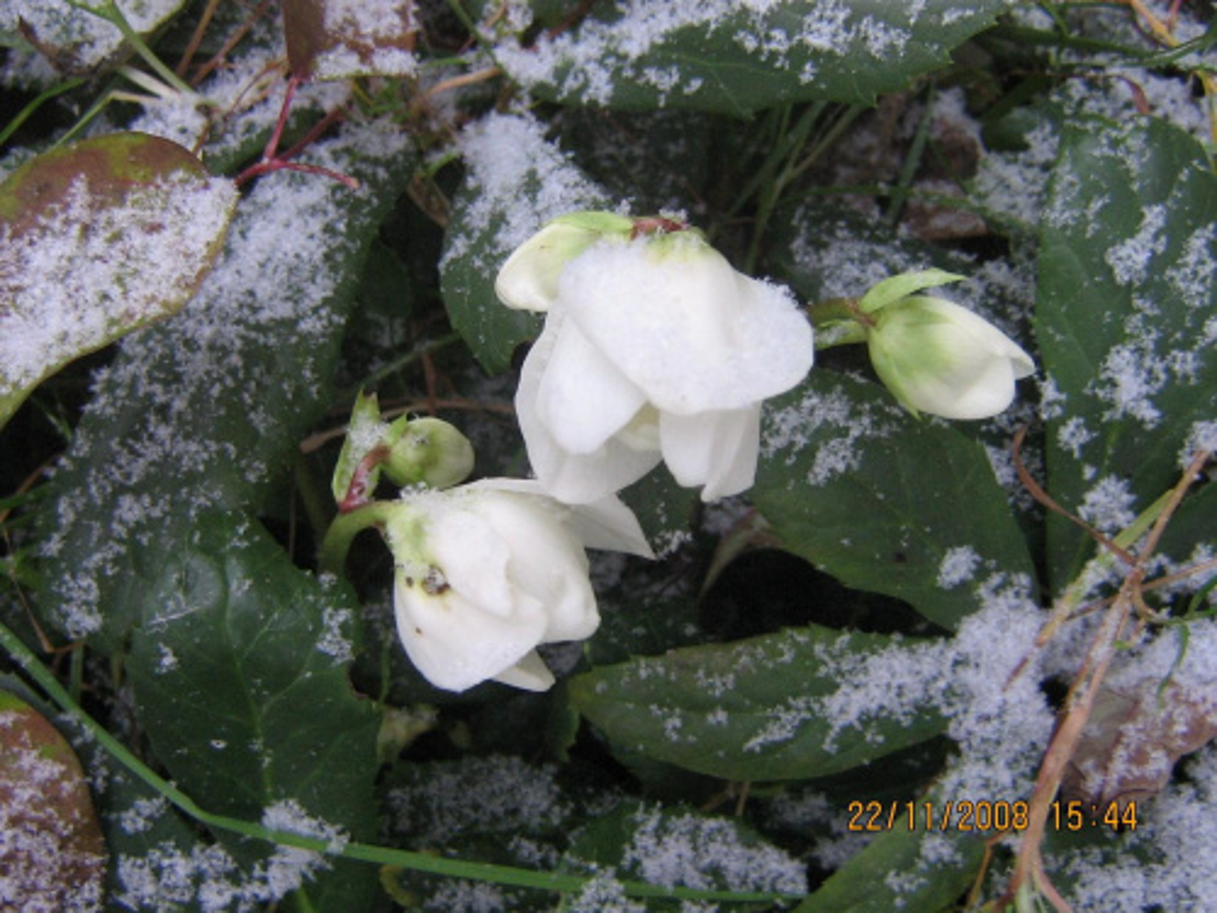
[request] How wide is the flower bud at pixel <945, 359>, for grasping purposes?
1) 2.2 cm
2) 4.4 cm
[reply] 1
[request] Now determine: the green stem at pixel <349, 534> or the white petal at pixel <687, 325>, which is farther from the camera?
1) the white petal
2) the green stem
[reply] 2
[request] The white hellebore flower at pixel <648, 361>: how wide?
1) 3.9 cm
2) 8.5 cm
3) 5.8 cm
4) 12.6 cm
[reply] 3
